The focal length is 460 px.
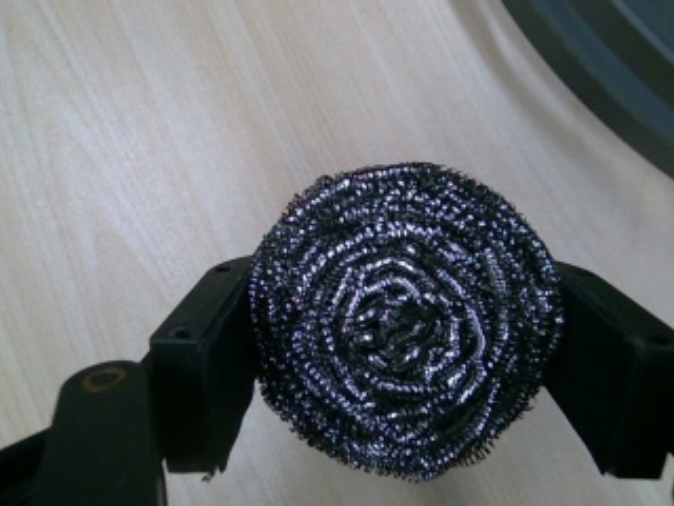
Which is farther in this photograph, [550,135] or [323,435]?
[550,135]

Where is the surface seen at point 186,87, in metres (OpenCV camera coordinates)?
(-0.054, -0.059, 0.166)

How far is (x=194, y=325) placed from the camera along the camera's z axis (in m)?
0.073

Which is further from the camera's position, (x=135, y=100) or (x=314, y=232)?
(x=135, y=100)

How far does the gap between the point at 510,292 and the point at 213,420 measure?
5.3 centimetres

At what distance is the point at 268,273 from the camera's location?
0.269 ft

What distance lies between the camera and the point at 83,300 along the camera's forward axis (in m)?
0.164

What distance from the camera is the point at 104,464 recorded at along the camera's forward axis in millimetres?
51

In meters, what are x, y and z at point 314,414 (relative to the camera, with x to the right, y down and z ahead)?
(-0.004, 0.028, 0.081)

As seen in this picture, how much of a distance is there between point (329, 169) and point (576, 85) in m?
0.091

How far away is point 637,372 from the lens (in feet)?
0.213

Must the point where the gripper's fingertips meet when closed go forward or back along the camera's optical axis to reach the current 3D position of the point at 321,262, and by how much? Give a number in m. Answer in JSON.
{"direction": "back", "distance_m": 0.033}

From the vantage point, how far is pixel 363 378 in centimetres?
7.9

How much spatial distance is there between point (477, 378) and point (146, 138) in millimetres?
142

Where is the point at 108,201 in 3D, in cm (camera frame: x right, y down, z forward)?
(-8.1, -1.8, 16.5)

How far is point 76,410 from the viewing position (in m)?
0.060

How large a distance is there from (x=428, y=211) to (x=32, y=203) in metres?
0.153

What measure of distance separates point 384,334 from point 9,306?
15.1 centimetres

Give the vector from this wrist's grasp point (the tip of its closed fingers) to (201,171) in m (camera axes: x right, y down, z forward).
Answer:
(-0.060, -0.035, 0.052)

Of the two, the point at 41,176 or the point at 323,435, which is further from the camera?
the point at 41,176

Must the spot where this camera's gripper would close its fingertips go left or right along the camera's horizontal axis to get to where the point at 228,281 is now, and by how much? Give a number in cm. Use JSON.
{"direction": "left", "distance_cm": 3.3}

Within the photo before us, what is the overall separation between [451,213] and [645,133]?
0.120 metres

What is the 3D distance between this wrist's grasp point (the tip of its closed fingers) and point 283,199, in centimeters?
6.5

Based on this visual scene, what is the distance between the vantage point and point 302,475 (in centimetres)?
15.8

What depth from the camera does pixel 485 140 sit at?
160 millimetres
